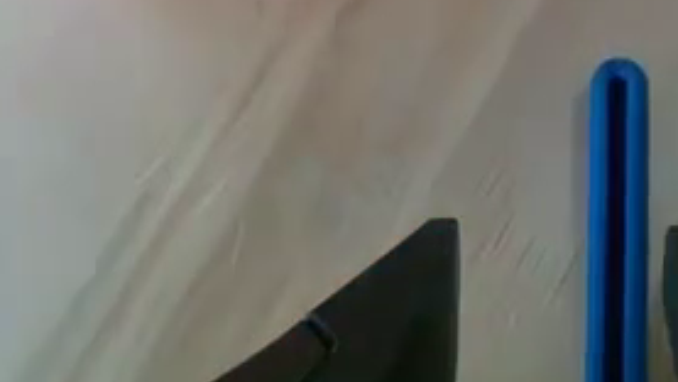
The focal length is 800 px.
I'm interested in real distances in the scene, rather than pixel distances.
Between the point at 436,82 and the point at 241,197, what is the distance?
4.0 centimetres

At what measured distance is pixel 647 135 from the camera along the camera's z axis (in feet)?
0.44

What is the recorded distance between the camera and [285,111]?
145 millimetres

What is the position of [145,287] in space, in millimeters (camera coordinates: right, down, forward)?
(-31, 16, 141)

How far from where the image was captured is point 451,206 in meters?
0.14

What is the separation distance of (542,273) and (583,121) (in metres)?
0.03

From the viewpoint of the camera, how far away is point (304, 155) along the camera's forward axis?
0.14 meters

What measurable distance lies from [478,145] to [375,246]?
2.5 cm

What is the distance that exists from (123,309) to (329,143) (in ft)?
0.14

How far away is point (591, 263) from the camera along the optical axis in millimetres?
131

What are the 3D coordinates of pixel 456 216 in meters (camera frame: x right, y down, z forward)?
(0.021, 0.004, 0.138)

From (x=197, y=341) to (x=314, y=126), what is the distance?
41 mm

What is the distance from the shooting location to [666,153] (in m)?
0.14

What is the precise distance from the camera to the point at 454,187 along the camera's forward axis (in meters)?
0.14

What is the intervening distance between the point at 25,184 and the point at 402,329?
94mm

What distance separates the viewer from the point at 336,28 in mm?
148

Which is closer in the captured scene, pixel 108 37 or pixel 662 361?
pixel 662 361

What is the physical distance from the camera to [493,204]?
0.450 ft

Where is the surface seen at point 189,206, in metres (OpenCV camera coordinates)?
(-0.025, 0.002, 0.143)
